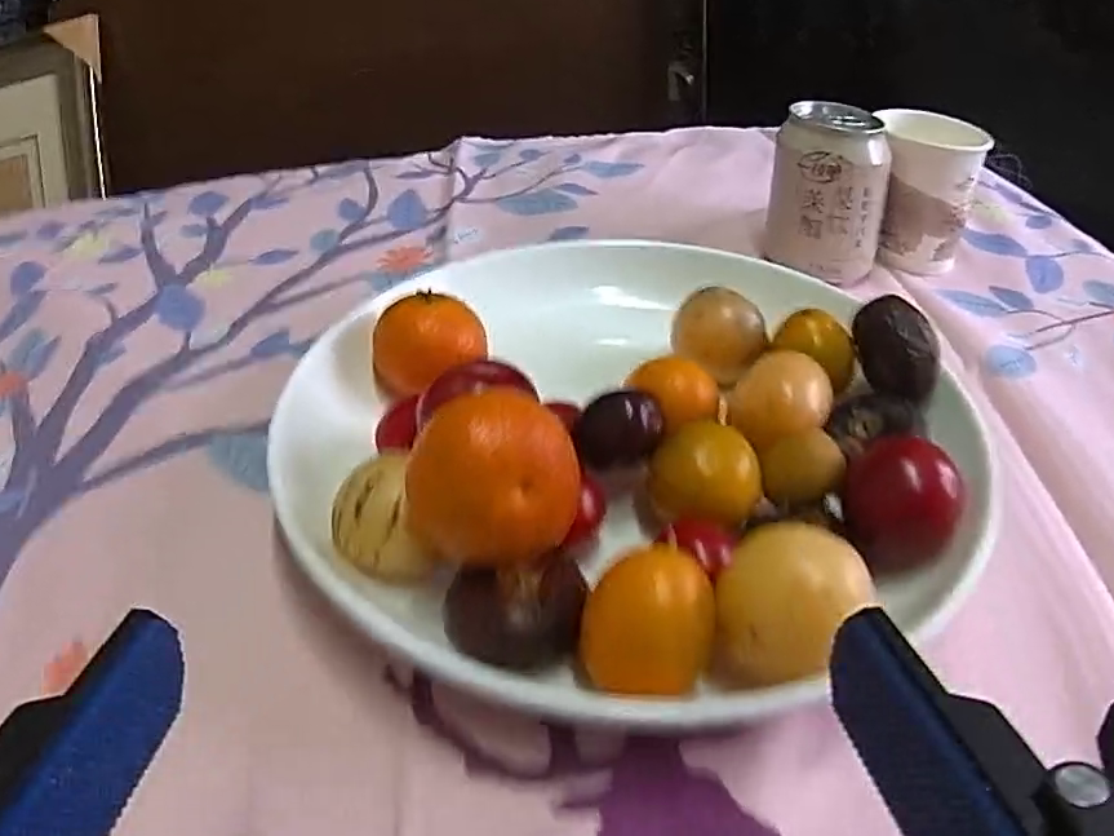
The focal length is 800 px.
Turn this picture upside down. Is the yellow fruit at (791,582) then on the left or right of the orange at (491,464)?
Left.
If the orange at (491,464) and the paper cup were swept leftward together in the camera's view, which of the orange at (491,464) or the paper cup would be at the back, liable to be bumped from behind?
The paper cup.
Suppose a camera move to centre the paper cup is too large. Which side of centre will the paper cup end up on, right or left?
Left.
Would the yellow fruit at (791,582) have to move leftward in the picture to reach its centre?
Yes.
